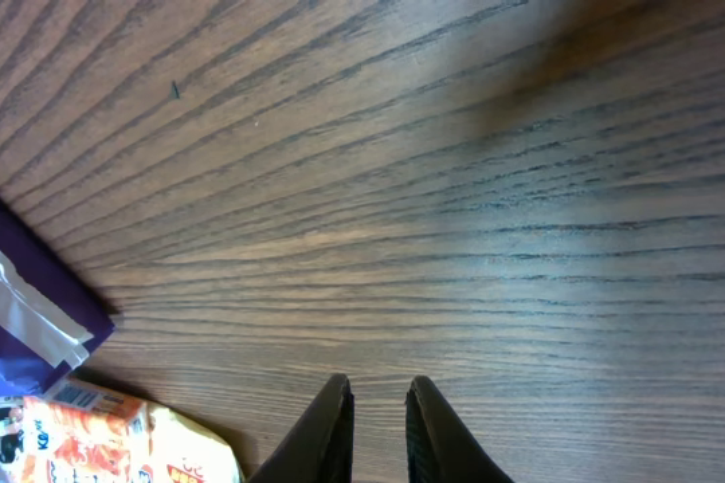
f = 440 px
Which border of the image, right or left, is farther from the barcode located at x=73, y=396?
Right
If the gripper sweeps from the far left of the camera view to the far right, does it pass the package located at x=90, y=435 before or after passing its current position?
Before
Which way should the camera pan to push the barcode located at x=73, y=396 further from the centre of the view, right or left?
Right
If the gripper ignored the item closer to the image's bottom edge, which of the purple packet located at x=30, y=321 or the package located at x=90, y=435 would it pick?
The purple packet
Would at least one of these be false in the camera view: 'the purple packet located at x=30, y=321 is right of the gripper', 'the gripper is left of the purple packet located at x=30, y=321'?
Yes
